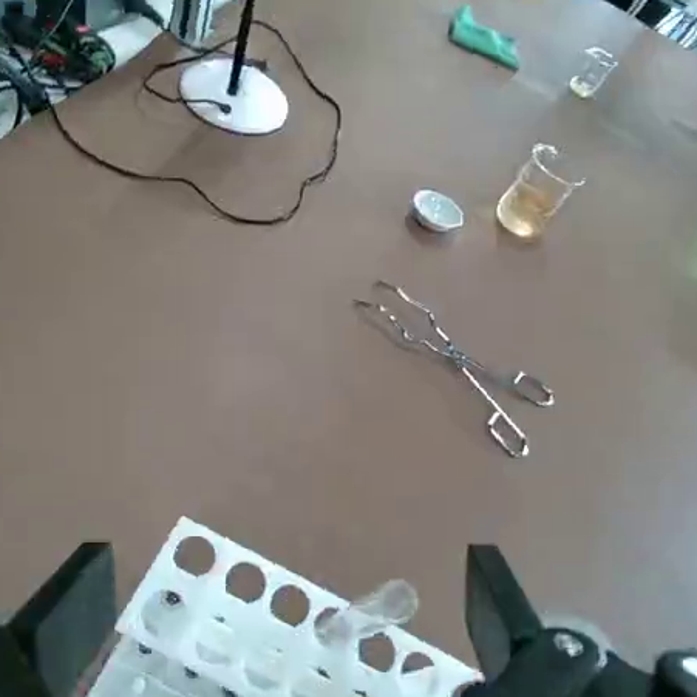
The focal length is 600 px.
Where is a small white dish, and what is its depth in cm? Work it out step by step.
Pixel: (436, 212)
Edges: (413, 200), (461, 225)
Size in the image = √((461 - 413)² + (225 - 200)²) = 54 px
Physical size ≈ 6.7 cm
Distance = focal length · physical size / size in the image = 600 · 6.7 / 54 = 74.4 cm
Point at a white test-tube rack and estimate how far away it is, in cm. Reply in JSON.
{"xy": [203, 652], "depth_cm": 31.4}
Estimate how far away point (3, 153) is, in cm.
59.5
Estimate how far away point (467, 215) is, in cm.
80.1
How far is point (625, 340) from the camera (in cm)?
75.6
